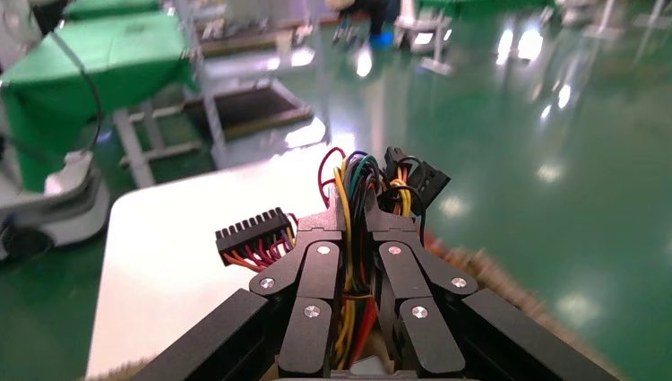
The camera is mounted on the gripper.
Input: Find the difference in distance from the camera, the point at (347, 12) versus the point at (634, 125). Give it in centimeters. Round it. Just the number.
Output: 236
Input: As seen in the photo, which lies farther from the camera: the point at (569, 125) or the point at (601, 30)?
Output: point at (601, 30)
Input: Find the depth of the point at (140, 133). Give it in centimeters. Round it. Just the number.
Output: 286
